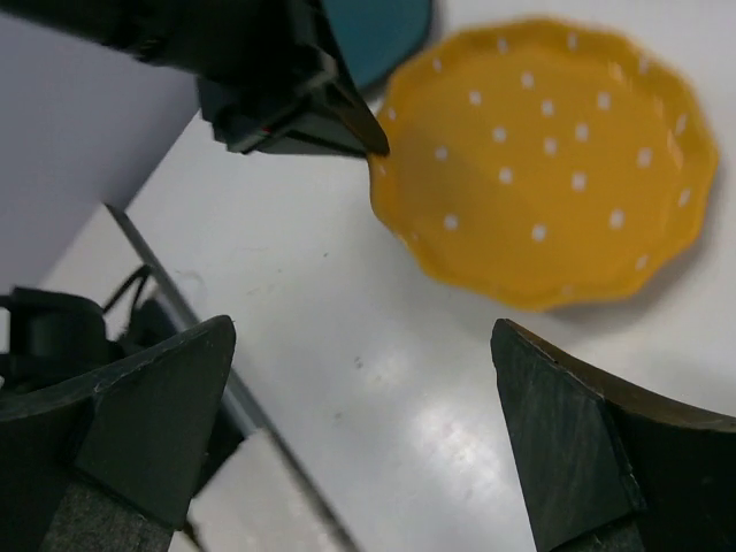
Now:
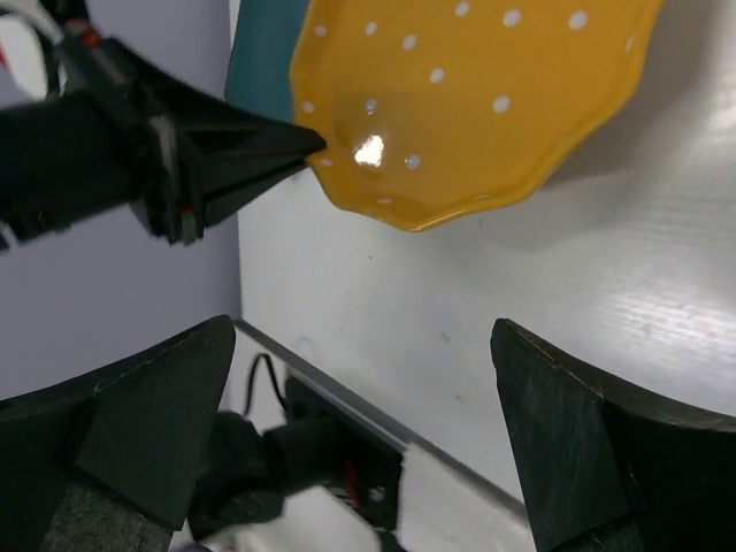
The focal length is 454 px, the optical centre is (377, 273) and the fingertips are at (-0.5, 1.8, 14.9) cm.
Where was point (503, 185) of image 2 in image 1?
[513, 291]
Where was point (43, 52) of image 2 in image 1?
out of view
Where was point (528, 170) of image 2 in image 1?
[536, 294]
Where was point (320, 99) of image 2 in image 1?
[403, 115]
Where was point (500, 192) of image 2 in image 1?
[510, 295]
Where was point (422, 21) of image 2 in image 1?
[516, 127]
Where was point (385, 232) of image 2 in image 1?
[355, 241]
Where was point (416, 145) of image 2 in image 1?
[459, 212]
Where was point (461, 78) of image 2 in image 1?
[522, 193]
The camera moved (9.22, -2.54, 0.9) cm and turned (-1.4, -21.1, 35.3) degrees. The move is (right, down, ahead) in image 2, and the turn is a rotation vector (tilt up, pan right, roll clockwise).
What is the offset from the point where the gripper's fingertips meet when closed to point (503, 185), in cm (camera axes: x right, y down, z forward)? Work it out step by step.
Same point in image 1: (513, 291)
Lens distortion: small
Corrected for the turn = (513, 291) rotated by (1.4, 21.1, -35.3) degrees = (694, 127)
Disparity in x = 694 − 503 = 191 px
Pixels from centre = 694 − 377 = 317 px
Depth = (focal length × move right − pixels from centre × move ahead) ÷ disparity = (454 × 9.22 − 317 × 0.9) ÷ 191 = (4185.88 − 285.3) ÷ 191 = 3900.58 ÷ 191 = 20.4 cm
Right of the camera = (x − centre x) × depth ÷ focal length = (503 − 377) × 20.4 ÷ 454 = 5.7 cm
Down from the camera = (y − centre y) × depth ÷ focal length = (185 − 273) × 20.4 ÷ 454 = -4.0 cm
Offset = (right, down, depth) − fingertips = (5.7, -4.0, 20.4) − (-0.5, 1.8, 14.9) = (6.2, -5.8, 5.5) cm
Between the fingers? no
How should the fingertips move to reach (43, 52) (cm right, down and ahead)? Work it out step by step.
Same point in image 1: out of view, so can't triangulate
Depth ≈ 23.1 cm
Right of the camera ≈ -17.3 cm
Down from the camera ≈ -11.4 cm
Offset = (right, down, depth) − fingertips = (-17.3, -11.4, 23.1) − (-0.5, 1.8, 14.9) = (-16.8, -13.2, 8.2) cm
Between the fingers? no
